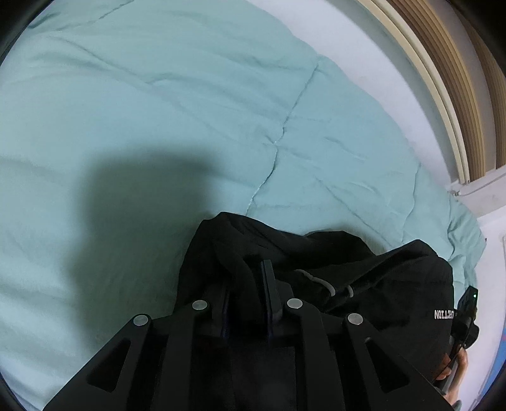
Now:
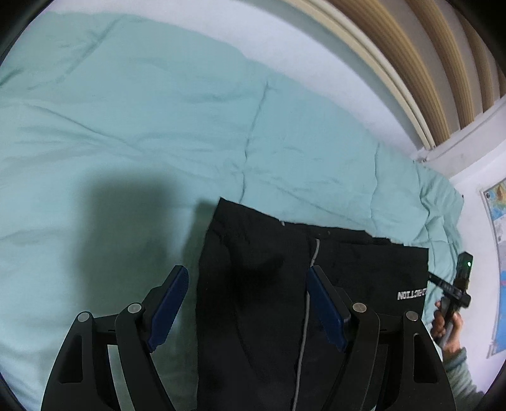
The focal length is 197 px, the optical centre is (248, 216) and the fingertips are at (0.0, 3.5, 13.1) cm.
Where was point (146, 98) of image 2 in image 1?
[176, 43]
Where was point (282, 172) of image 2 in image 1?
[321, 162]
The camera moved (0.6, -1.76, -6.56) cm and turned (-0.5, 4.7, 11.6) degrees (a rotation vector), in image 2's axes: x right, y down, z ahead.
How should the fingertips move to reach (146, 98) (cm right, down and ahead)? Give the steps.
Same point in image 1: (176, 43)
Lens distortion: too large to triangulate
Depth ≈ 20.4 cm
Right of the camera ≈ -13.8 cm
Down from the camera ≈ -15.9 cm
From the fingertips = (right, down, depth) − fingertips = (-13.8, -15.9, 20.4) − (0.0, 3.5, 13.1) = (-13.8, -19.4, 7.3) cm
Between the fingers? no
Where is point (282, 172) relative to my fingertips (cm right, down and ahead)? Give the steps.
Same point in image 1: (321, 162)
Lens distortion: too large to triangulate
Depth ≈ 29.9 cm
Right of the camera ≈ 5.3 cm
Down from the camera ≈ -6.9 cm
From the fingertips = (right, down, depth) − fingertips = (5.3, -6.9, 29.9) − (0.0, 3.5, 13.1) = (5.3, -10.4, 16.8) cm
Between the fingers? no
